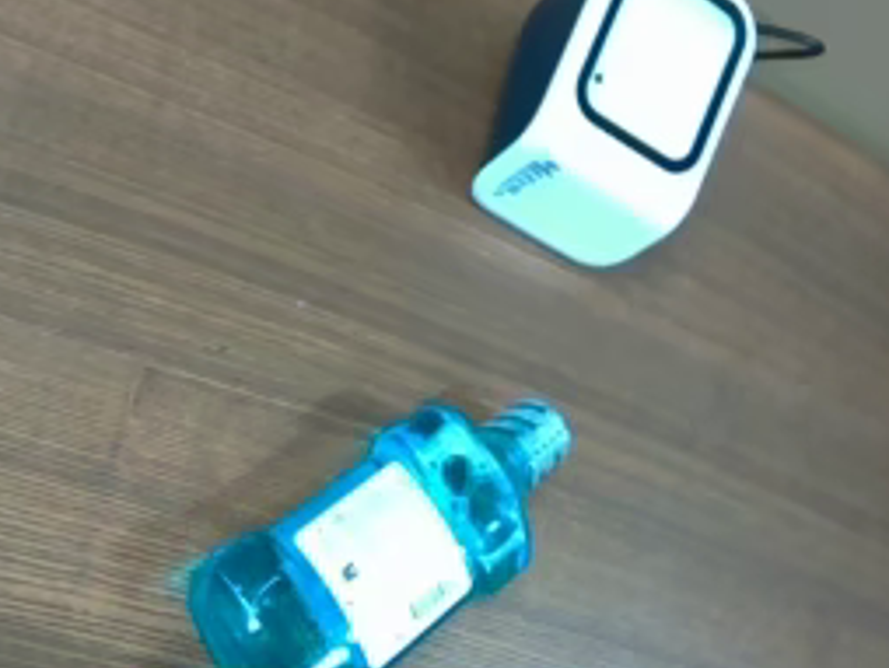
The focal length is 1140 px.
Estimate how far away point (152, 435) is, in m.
0.426
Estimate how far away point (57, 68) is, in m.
0.446
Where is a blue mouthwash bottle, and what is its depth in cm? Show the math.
Location: (323, 589)
Edges: (337, 480), (453, 611)
Span in the image = sqrt((453 - 337)^2 + (611 - 480)^2) = 175 px
True span ≈ 6.7 cm
Distance from the camera = focal length * true span / span in the image = 1140 * 6.7 / 175 = 43.6 cm
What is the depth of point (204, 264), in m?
0.454
